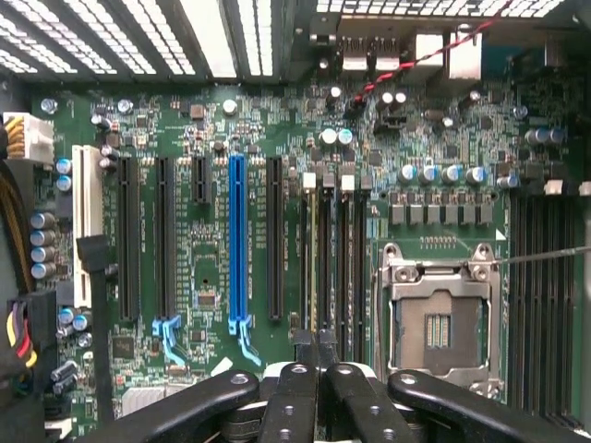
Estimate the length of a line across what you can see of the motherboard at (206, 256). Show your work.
Real size ≈ 27.5 cm
Endpoints: (35, 263), (510, 244)
Size in the image = √((510 - 35)² + (263 - 244)²) = 475 px
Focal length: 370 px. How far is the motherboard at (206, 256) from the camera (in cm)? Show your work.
Depth = focal length · real size / size in the image = 370 · 27.5 / 475 = 21.4 cm
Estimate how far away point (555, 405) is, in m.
0.219
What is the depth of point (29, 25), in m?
0.145
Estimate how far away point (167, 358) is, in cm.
21.0
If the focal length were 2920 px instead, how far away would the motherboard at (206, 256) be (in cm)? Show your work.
Depth = focal length · real size / size in the image = 2920 · 27.5 / 475 = 169.1 cm
